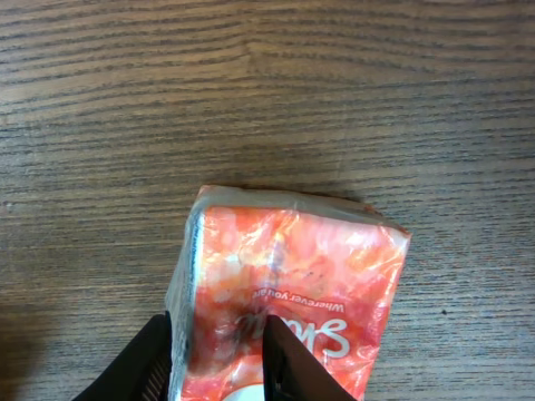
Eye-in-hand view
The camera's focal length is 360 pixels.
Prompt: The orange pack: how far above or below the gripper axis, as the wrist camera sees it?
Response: Up by 2.2cm

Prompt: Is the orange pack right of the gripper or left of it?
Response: Right

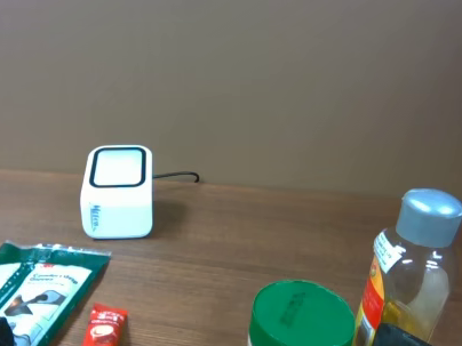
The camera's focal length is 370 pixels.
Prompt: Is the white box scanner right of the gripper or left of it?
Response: Left

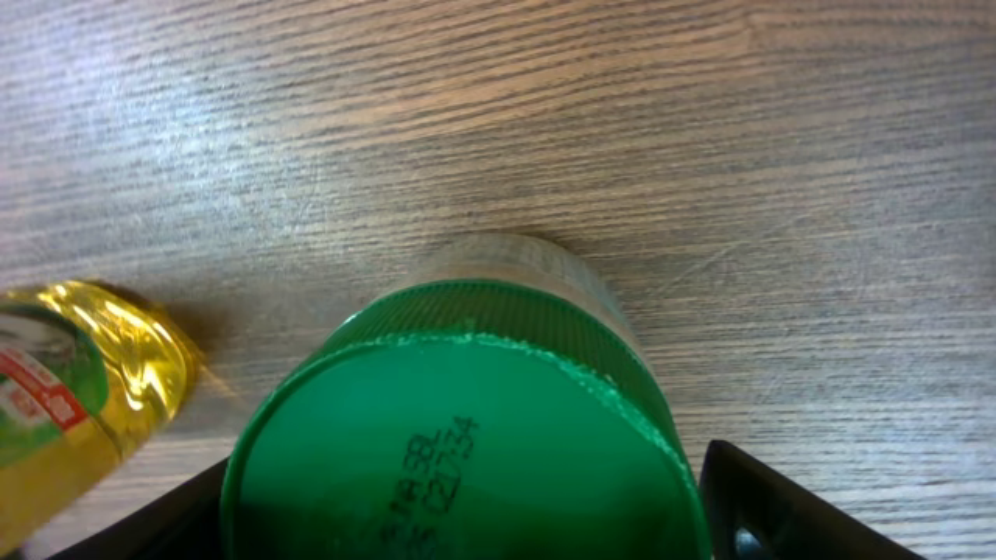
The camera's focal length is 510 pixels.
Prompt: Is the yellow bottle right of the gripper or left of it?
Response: Left

